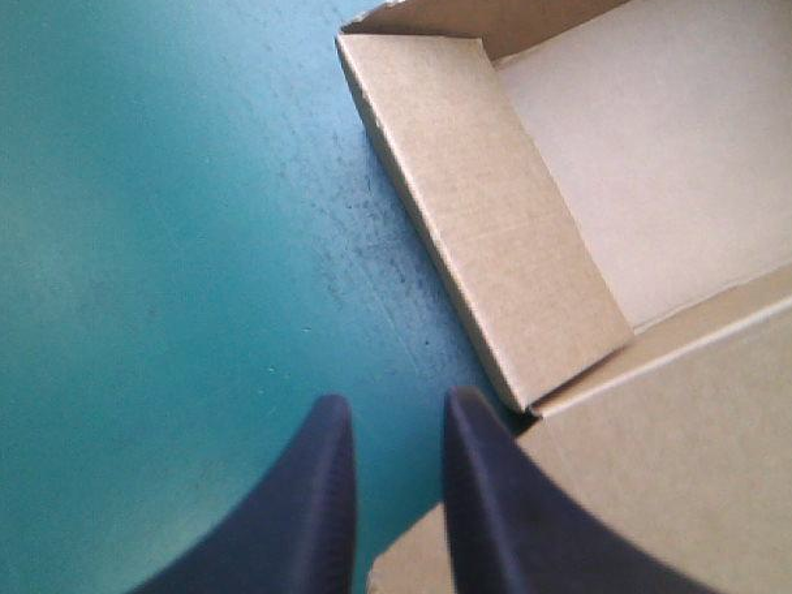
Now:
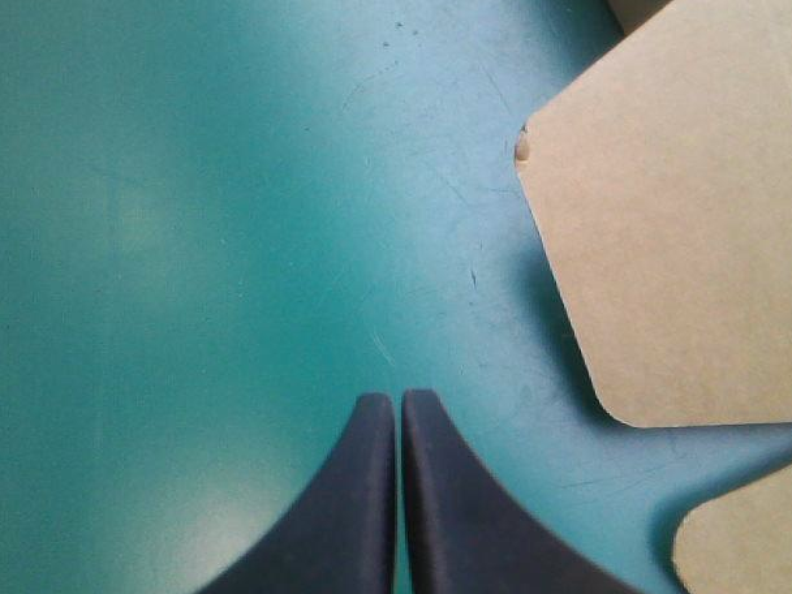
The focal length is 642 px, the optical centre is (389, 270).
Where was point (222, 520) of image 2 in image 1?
out of view
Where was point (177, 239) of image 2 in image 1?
out of view
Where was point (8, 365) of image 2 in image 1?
out of view
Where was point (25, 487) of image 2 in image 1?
out of view
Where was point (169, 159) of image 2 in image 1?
[68, 532]
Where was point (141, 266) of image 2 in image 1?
out of view
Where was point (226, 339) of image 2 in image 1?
out of view
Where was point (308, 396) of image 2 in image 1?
out of view
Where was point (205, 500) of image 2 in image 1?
out of view
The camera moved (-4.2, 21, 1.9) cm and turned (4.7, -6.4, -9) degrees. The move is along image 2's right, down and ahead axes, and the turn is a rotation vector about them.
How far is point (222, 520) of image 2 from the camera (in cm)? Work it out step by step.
In image 1: out of view, so can't triangulate
Depth: about 29.2 cm
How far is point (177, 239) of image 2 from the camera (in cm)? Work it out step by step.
In image 1: out of view, so can't triangulate
Depth: about 33.7 cm
